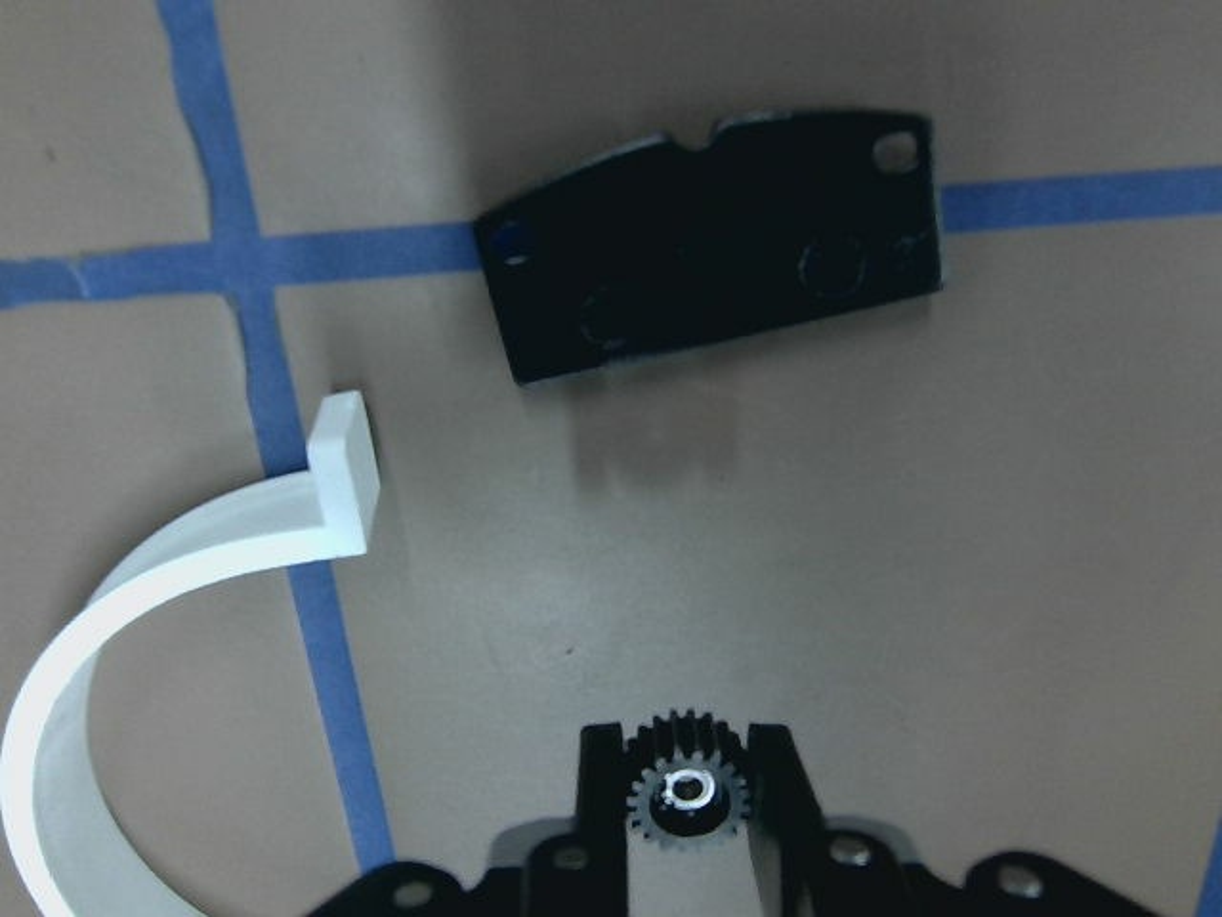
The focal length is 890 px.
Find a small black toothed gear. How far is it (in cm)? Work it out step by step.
Position in the image: (690, 797)
Edge pixels: (679, 714), (692, 845)
Size in pixels = √((692 - 679)² + (845 - 714)²) = 132 px
Physical size ≈ 2.2 cm
Distance = focal length · physical size / size in pixels = 890 · 2.2 / 132 = 14.8 cm
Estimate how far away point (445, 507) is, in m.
0.198
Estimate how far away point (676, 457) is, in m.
0.197
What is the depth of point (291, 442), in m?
0.188
